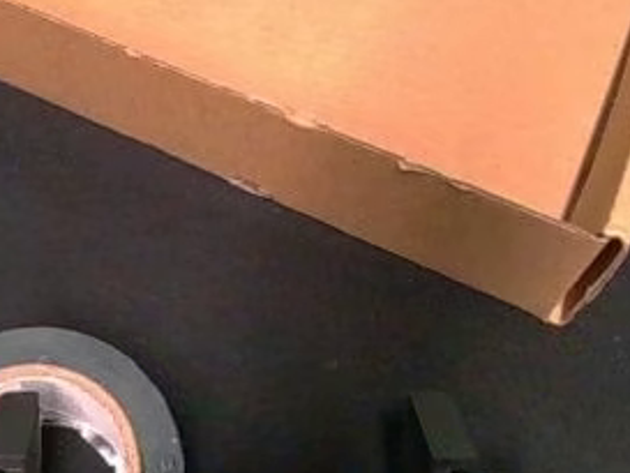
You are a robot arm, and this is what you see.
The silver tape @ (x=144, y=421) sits 0.182 metres from the camera.
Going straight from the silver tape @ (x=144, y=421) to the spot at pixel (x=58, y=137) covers 0.089 metres.
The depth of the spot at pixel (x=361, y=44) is 0.259 metres.
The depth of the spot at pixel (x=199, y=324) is 0.214 metres.
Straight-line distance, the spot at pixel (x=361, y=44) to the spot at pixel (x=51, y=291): 0.111 metres.
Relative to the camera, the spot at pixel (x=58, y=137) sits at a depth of 0.235 metres.
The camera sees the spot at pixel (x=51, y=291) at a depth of 0.214 metres.
